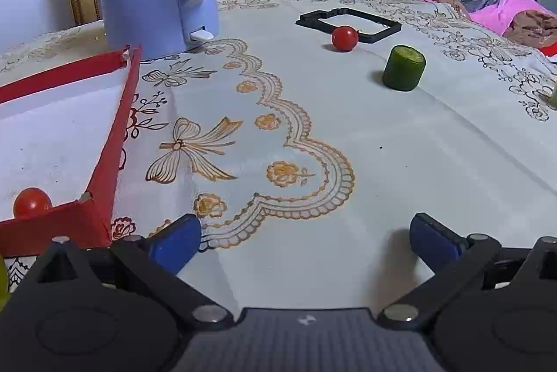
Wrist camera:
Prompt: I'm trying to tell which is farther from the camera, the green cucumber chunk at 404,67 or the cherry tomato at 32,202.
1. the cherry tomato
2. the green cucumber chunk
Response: 2

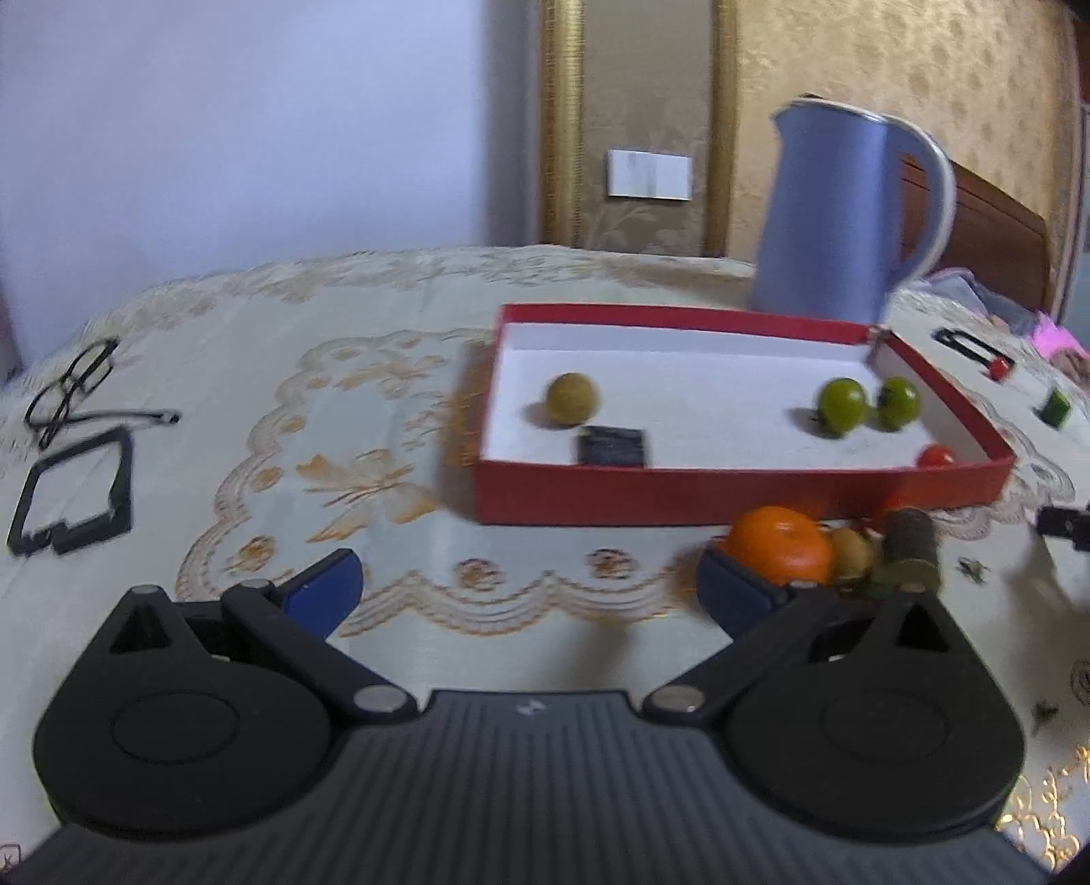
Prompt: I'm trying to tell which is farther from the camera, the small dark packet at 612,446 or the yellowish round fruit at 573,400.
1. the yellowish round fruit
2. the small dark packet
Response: 1

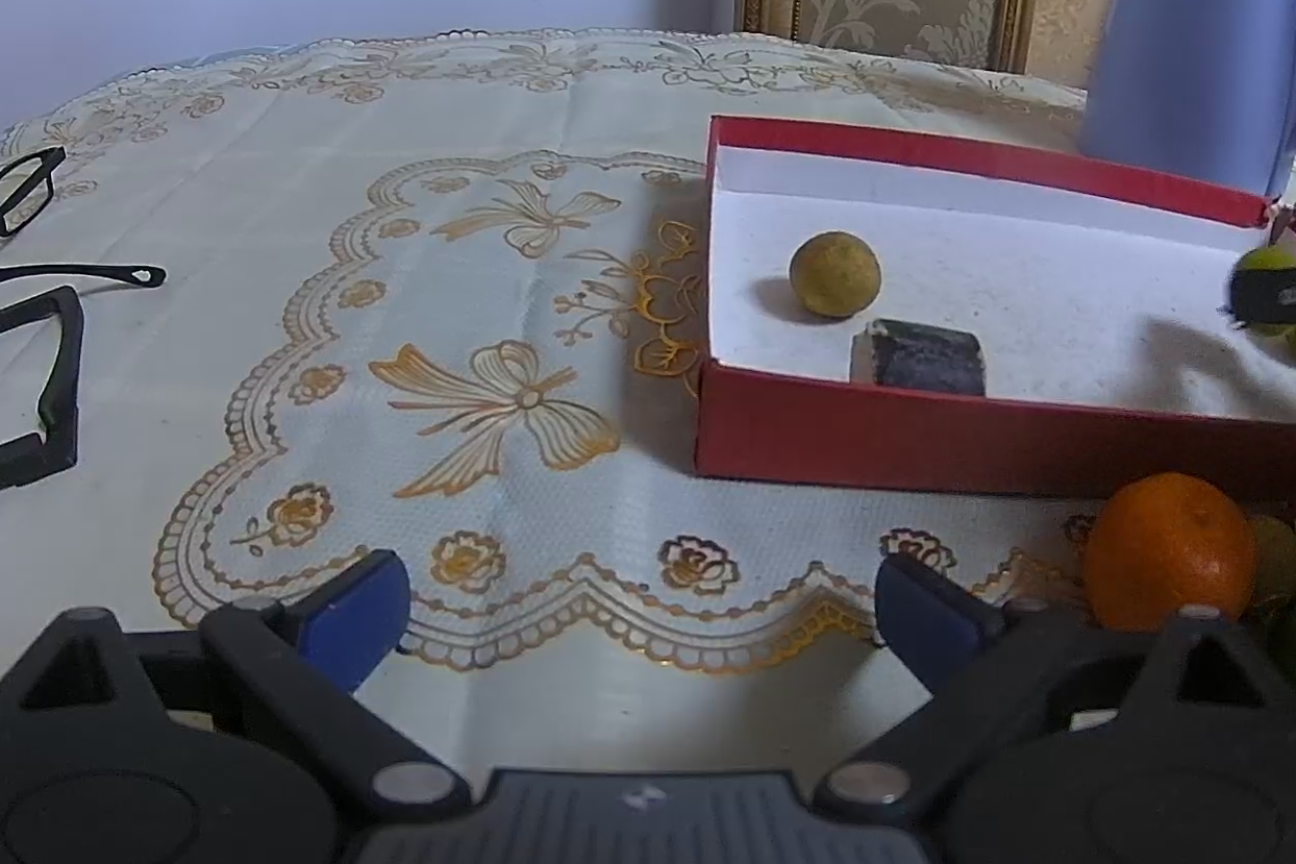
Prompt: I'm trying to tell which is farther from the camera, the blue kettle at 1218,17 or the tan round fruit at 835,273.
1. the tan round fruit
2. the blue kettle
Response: 2

